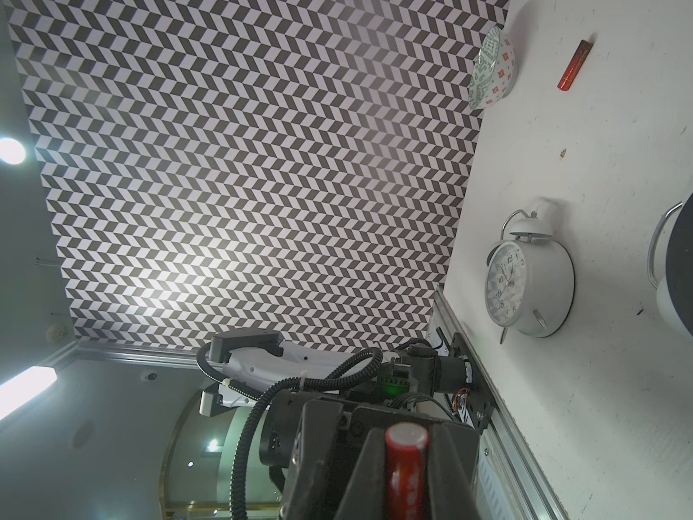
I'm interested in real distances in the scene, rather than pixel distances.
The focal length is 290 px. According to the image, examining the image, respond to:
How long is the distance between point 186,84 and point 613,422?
0.781m

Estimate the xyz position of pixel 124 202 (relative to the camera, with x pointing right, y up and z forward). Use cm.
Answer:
(-45.2, 11.0, 68.7)

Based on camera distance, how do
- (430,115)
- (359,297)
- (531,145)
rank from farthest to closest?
(359,297)
(430,115)
(531,145)

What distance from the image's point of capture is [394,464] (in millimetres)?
69

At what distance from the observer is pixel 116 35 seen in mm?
587

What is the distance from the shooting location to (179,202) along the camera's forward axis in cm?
68.1

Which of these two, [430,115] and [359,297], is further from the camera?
[359,297]

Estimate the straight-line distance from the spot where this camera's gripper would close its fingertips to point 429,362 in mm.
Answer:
420

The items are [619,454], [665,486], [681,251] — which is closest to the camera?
[681,251]

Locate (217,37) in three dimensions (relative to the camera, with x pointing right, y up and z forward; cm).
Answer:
(-22.3, 36.9, 57.5)

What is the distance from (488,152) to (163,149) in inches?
25.03

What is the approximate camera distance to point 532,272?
0.279 metres

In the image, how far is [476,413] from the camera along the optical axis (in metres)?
0.441

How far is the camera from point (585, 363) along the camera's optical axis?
245 mm

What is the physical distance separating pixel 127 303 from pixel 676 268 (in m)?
0.951

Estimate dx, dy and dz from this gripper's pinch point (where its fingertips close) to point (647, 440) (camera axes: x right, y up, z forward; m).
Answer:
(0.211, -0.073, 0.089)

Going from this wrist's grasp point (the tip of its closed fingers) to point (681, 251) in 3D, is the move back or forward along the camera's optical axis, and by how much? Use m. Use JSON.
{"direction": "forward", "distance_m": 0.047}

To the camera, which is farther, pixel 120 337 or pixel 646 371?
pixel 120 337

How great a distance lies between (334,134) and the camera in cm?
61.9

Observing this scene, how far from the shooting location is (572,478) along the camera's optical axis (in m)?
0.246

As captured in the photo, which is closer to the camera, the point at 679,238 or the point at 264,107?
the point at 679,238

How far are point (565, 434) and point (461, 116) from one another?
0.556 m

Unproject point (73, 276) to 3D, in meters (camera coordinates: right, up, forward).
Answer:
(-0.603, -0.038, 0.756)

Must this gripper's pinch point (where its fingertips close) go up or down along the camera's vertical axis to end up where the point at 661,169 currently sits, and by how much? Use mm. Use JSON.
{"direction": "up", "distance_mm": 121}

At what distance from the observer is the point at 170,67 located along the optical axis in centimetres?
59.7

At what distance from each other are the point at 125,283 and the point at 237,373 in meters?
0.540

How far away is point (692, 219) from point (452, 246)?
0.558 meters
